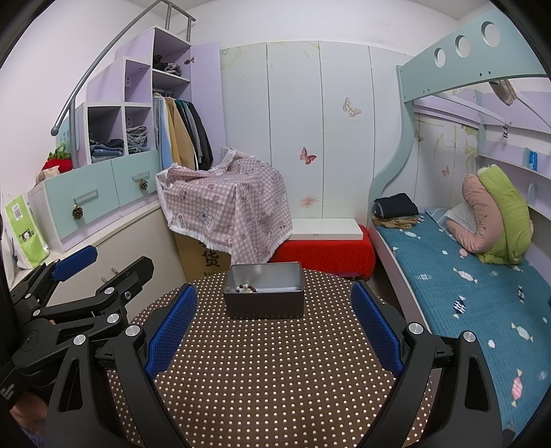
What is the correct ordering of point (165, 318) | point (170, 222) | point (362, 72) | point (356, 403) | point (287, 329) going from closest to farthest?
point (165, 318) < point (356, 403) < point (287, 329) < point (170, 222) < point (362, 72)

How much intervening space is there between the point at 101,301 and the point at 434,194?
203.6 centimetres

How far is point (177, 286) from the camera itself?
117.3 cm

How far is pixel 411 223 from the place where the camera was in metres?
1.302

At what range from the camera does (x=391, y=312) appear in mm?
89

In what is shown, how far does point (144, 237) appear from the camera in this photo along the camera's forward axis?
0.910 meters

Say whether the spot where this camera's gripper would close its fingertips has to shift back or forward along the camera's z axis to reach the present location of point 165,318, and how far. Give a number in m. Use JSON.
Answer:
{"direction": "back", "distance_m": 0.045}

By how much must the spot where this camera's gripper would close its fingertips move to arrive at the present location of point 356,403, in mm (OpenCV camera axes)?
(117, 201, 73)

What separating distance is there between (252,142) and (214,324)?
1.468 m

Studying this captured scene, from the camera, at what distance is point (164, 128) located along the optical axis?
1046mm

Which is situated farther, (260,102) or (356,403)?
(260,102)

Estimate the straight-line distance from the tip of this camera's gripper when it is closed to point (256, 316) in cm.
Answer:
28.2

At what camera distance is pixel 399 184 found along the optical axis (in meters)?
1.467

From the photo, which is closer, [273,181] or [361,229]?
[273,181]

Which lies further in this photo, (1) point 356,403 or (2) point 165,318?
(1) point 356,403

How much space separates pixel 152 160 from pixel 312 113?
1.151 meters

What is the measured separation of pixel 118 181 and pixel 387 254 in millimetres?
1533

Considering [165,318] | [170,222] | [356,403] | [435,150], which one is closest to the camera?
[165,318]

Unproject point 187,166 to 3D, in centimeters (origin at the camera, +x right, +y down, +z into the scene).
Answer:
(-53.1, -40.4, 123.6)

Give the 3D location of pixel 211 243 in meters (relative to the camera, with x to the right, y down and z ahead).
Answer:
(-0.282, 0.064, 0.982)

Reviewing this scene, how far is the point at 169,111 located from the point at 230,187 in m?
0.711

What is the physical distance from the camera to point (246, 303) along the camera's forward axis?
36.6 cm

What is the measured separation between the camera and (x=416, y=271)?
88.0 centimetres

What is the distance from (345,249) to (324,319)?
110.7 centimetres

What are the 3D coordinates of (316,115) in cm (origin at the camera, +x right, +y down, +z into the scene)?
(33.7, -85.2, 140.4)

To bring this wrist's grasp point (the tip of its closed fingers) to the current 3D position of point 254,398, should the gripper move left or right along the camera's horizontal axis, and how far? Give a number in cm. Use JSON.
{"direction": "left", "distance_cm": 2.5}

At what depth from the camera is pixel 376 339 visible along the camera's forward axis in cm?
8.8
